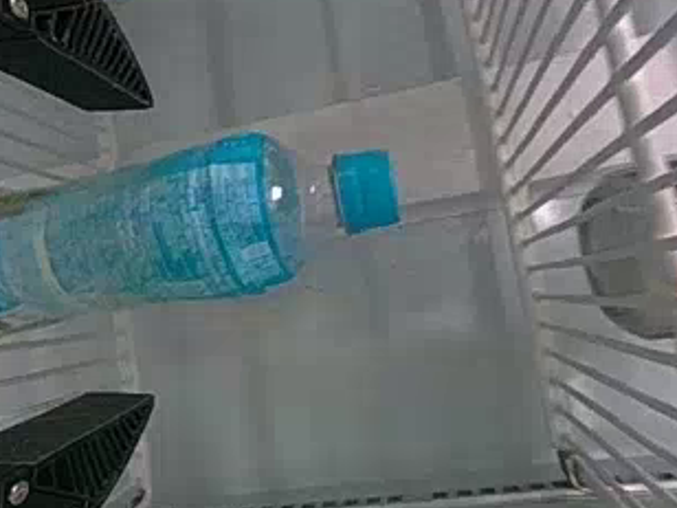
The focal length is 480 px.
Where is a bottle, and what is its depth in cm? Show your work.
Pixel: (190, 227)
Endpoints: (148, 165), (170, 300)
Size in pixels = sqrt((170 - 148)^2 + (300 - 165)^2) = 137 px
Actual size ≈ 5.2 cm
Depth = focal length * actual size / size in pixels = 480 * 5.2 / 137 = 18.2 cm
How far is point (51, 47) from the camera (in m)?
0.126
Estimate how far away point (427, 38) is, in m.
0.357
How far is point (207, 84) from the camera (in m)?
0.385
